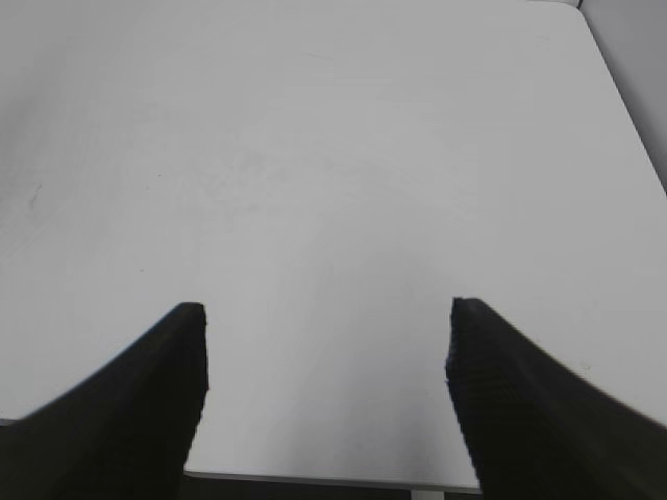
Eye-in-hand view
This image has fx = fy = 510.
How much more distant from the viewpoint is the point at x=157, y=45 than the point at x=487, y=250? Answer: 16.8 centimeters
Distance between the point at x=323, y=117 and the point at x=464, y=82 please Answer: 16.8 centimeters
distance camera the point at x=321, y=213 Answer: 45.1 centimeters
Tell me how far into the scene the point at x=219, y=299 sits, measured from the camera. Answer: 39.5 centimeters
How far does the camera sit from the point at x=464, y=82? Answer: 57.1 centimeters
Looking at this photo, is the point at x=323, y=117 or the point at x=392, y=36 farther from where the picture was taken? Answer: the point at x=392, y=36
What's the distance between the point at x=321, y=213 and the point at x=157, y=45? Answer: 31.5 centimeters
